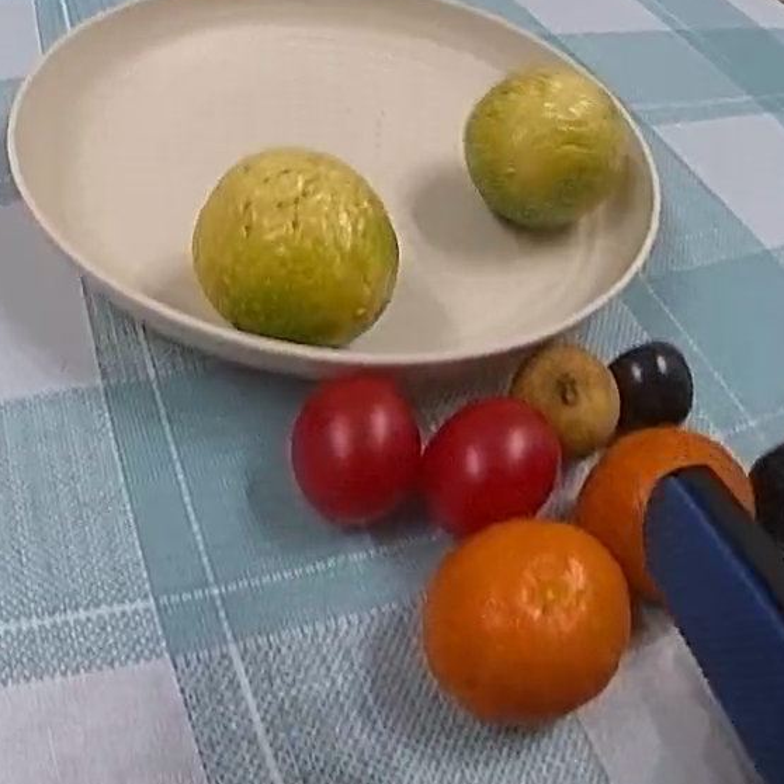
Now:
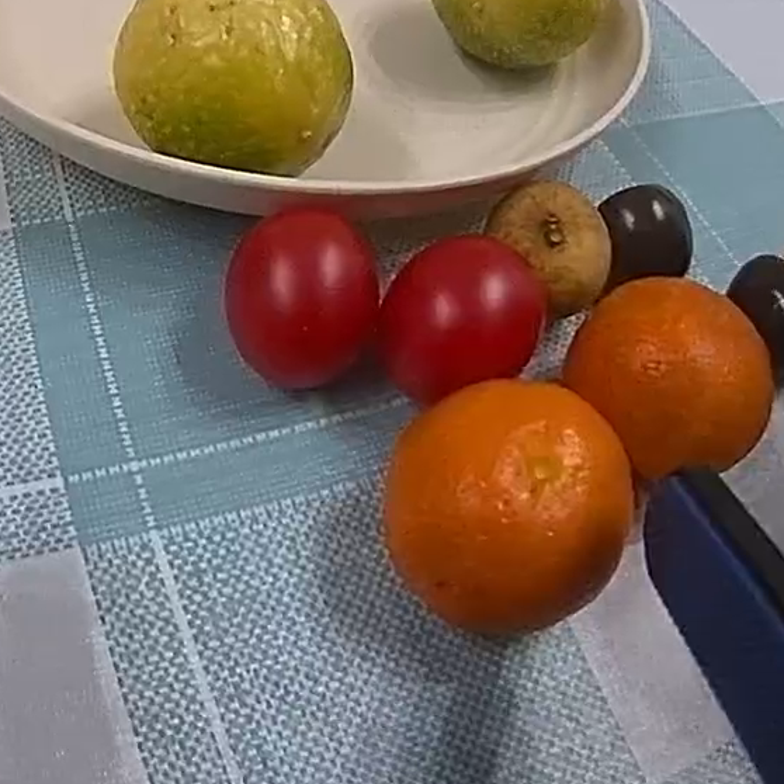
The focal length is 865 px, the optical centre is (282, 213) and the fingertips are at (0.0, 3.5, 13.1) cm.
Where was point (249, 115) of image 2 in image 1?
[312, 295]
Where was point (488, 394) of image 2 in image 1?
[510, 529]
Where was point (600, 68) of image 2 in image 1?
[616, 225]
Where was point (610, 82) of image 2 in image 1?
[625, 240]
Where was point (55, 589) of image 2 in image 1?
[148, 691]
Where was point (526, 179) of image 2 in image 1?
[547, 344]
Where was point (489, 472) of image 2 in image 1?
[508, 594]
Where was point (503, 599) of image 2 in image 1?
[522, 697]
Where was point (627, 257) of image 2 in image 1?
[633, 409]
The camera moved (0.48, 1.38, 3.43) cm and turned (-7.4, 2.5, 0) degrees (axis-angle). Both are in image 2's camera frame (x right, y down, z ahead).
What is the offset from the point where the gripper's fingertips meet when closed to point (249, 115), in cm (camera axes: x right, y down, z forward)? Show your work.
Match in image 1: (312, 295)
Lens distortion: small
Without the rotation = (312, 295) rotated by (7.4, -2.5, 0) degrees = (274, 183)
Shift in y = 183 - 115 = 68 px
Pixels from centre = 183 - 213 = -30 px
Depth = (focal length × move down - pixels from centre × move ahead) / shift = (865 × 1.38 - (-30) × 3.43) / 68 = (1193.7 - (-102.9)) / 68 = 1296.6 / 68 = 19.1 cm
Right of the camera = (x - centre x) × depth / focal length = (249 - 282) × 19.1 / 865 = -0.7 cm
Down from the camera = (y - centre y) × depth / focal length = (115 - 213) × 19.1 / 865 = -2.2 cm
From the fingertips = (right, down, depth) - fingertips = (-0.7, -2.2, 19.1) - (0.0, 3.5, 13.1) = (-0.7, -5.7, 6.0) cm
Between the fingers? no
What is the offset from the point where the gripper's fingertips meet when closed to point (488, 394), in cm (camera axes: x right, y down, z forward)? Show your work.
Match in image 1: (510, 529)
Lens distortion: too large to triangulate
Depth ≈ 14.7 cm
Right of the camera ≈ 3.6 cm
Down from the camera ≈ 3.2 cm
From the fingertips = (right, down, depth) - fingertips = (3.6, 3.2, 14.7) - (0.0, 3.5, 13.1) = (3.6, -0.3, 1.6) cm
Between the fingers? no
